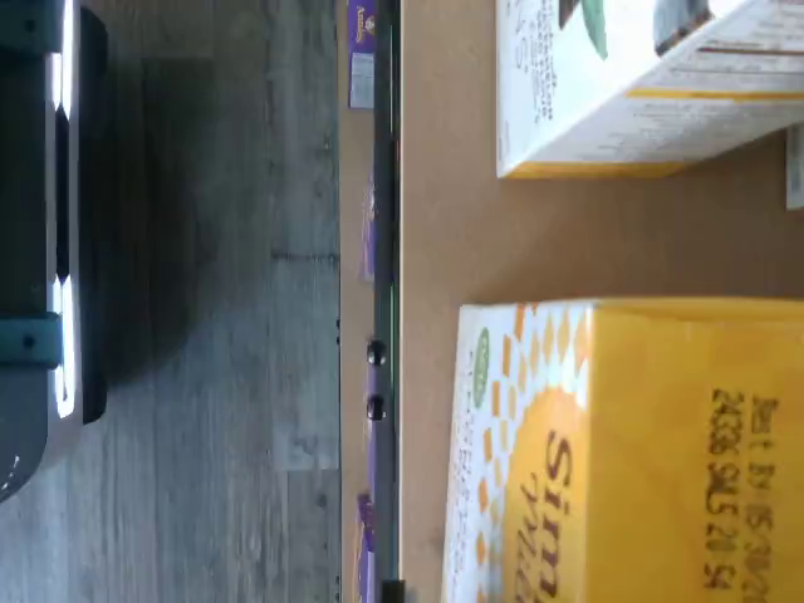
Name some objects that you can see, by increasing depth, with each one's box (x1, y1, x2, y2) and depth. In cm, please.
white food box: [496, 0, 804, 178], 15.1 cm
black robot base: [0, 0, 108, 501], 57.1 cm
purple box: [347, 0, 376, 109], 76.3 cm
purple box: [357, 494, 374, 603], 80.3 cm

